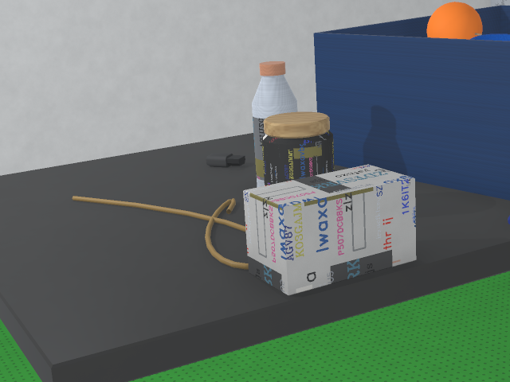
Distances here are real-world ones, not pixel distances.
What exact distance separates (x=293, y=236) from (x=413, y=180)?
0.416 ft

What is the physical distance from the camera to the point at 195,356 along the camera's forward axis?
26.89 inches

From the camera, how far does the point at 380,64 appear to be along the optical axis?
1.047m

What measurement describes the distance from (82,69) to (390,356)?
1.812 metres

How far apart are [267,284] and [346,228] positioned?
0.084 m

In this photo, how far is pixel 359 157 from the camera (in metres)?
1.108

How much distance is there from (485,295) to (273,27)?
1710mm

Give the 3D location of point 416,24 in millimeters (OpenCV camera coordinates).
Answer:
(228, -236, 1239)

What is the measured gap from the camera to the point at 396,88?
103.6cm

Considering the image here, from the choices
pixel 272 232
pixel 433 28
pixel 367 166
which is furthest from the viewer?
pixel 433 28

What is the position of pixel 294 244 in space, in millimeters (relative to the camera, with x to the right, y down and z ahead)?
(32, 44, 718)

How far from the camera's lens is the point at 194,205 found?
1.003m

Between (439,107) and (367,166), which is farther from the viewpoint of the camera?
(439,107)

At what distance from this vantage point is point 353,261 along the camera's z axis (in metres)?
0.752

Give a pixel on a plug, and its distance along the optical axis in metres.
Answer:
[225, 160], 1.161 metres

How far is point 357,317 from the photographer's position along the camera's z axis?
8.048ft

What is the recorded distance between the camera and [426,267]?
777mm

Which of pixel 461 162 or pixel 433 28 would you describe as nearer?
pixel 461 162
